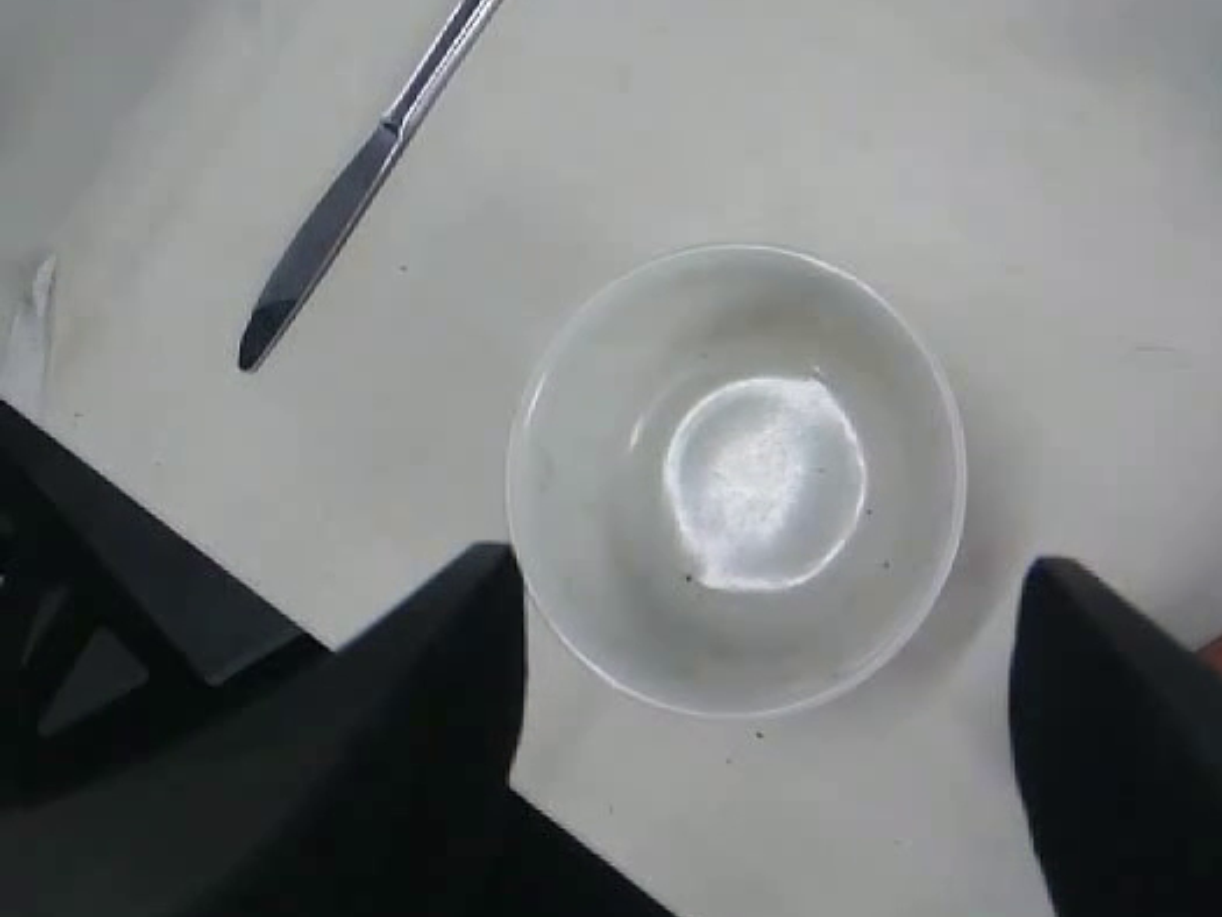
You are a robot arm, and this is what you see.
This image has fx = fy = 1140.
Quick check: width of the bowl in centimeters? 12.5 cm.
